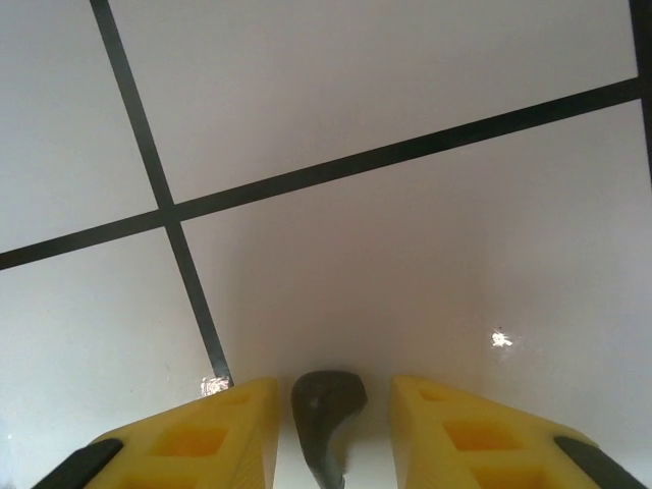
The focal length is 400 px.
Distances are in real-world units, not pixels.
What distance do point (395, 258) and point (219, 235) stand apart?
39mm

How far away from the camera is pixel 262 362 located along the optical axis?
9.4cm

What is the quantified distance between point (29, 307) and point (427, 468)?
0.323 ft

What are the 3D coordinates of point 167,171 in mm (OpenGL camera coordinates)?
(-34, 17, -87)

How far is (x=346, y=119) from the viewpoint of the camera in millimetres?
81

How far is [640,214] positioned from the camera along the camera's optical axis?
7.8 cm

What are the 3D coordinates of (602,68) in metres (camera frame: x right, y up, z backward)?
(0.051, 0.033, -0.074)

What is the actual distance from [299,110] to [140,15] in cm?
3.8

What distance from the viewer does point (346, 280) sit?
8.8 centimetres

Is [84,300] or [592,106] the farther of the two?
[84,300]

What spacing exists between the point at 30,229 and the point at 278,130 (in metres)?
0.064

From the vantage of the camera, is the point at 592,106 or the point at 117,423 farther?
the point at 117,423

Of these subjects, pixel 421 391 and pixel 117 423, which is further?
pixel 117 423

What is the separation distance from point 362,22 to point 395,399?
7.7 centimetres

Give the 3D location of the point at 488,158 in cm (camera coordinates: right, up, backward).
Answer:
(3.2, 1.8, -7.9)

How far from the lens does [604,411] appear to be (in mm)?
87

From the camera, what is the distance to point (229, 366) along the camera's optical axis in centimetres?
9.6

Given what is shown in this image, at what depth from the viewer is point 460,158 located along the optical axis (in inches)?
3.15

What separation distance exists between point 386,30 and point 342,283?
52mm

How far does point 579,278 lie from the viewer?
0.269ft

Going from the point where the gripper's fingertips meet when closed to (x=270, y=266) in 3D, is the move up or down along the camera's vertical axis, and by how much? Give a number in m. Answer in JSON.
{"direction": "up", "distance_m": 0.030}

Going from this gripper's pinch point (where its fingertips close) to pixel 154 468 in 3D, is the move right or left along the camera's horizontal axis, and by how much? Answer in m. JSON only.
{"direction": "left", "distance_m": 0.027}

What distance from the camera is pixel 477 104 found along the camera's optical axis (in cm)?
7.8

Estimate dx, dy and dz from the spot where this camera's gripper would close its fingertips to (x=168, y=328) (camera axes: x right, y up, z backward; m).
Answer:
(-0.039, 0.015, -0.002)

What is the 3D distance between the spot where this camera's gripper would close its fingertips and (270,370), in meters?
0.016
